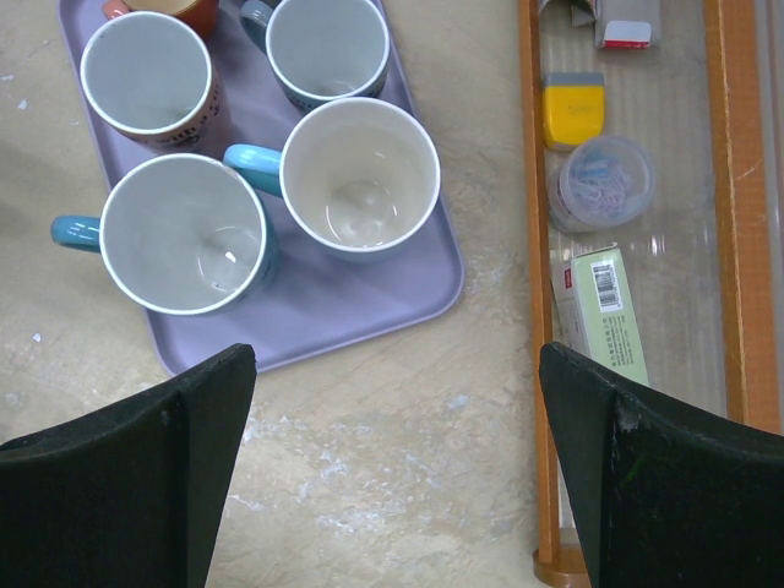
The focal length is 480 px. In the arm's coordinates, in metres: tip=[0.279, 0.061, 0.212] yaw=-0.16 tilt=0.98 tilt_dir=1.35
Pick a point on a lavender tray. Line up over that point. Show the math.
Lavender tray: at (327, 303)
Spot straight below the gripper: (376, 345)
Offset right in the picture ≈ -0.035 m
Offset up in the picture ≈ 0.030 m
Picture right, in the arm's axes = (cos(yaw), sin(yaw)) = (cos(-0.16), sin(-0.16)) = (0.987, -0.159)
Picture up, in the arm's axes = (-sin(yaw), cos(yaw)) = (0.159, 0.987)
Move = offset right · picture right + offset up · picture up = -0.035 · (0.987, -0.159) + 0.030 · (0.159, 0.987) = (-0.030, 0.035) m
Goal = tip + move = (0.279, 0.061) + (-0.030, 0.035) = (0.249, 0.096) m
Distance to move = √((-0.030)² + 0.035²) = 0.046 m
Lined up before moving (within 0.02 m)? 0.046 ≥ 0.02, so no
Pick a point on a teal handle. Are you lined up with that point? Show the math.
Teal handle: at (71, 232)
Spot straight below the gripper: (376, 345)
Offset right in the picture ≈ -0.162 m
Offset up in the picture ≈ 0.060 m
Picture right, in the arm's axes = (cos(yaw), sin(yaw)) = (cos(-0.16), sin(-0.16)) = (0.987, -0.159)
Picture up, in the arm's axes = (-sin(yaw), cos(yaw)) = (0.159, 0.987)
Move = offset right · picture right + offset up · picture up = -0.162 · (0.987, -0.159) + 0.060 · (0.159, 0.987) = (-0.150, 0.085) m
Goal = tip + move = (0.279, 0.061) + (-0.150, 0.085) = (0.129, 0.146) m
Distance to move = √((-0.150)² + 0.085²) = 0.172 m
Lined up (within 0.02 m)? 0.172 ≥ 0.02, so no
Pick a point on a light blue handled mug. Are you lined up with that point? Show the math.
Light blue handled mug: at (325, 48)
Spot straight below the gripper: (376, 345)
Offset right in the picture ≈ -0.035 m
Offset up in the picture ≈ 0.191 m
Picture right, in the arm's axes = (cos(yaw), sin(yaw)) = (cos(-0.16), sin(-0.16)) = (0.987, -0.159)
Picture up, in the arm's axes = (-sin(yaw), cos(yaw)) = (0.159, 0.987)
Move = offset right · picture right + offset up · picture up = -0.035 · (0.987, -0.159) + 0.191 · (0.159, 0.987) = (-0.004, 0.194) m
Goal = tip + move = (0.279, 0.061) + (-0.004, 0.194) = (0.275, 0.255) m
Distance to move = √((-0.004)² + 0.194²) = 0.194 m
Lined up (within 0.02 m)? 0.194 ≥ 0.02, so no
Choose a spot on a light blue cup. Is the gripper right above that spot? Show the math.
Light blue cup: at (355, 172)
Spot straight below the gripper: (376, 345)
Offset right in the picture ≈ -0.015 m
Offset up in the picture ≈ 0.116 m
Picture right, in the arm's axes = (cos(yaw), sin(yaw)) = (cos(-0.16), sin(-0.16)) = (0.987, -0.159)
Picture up, in the arm's axes = (-sin(yaw), cos(yaw)) = (0.159, 0.987)
Move = offset right · picture right + offset up · picture up = -0.015 · (0.987, -0.159) + 0.116 · (0.159, 0.987) = (0.004, 0.117) m
Goal = tip + move = (0.279, 0.061) + (0.004, 0.117) = (0.283, 0.178) m
Distance to move = √(0.004² + 0.117²) = 0.117 m
Lined up (within 0.02 m)? 0.117 ≥ 0.02, so no
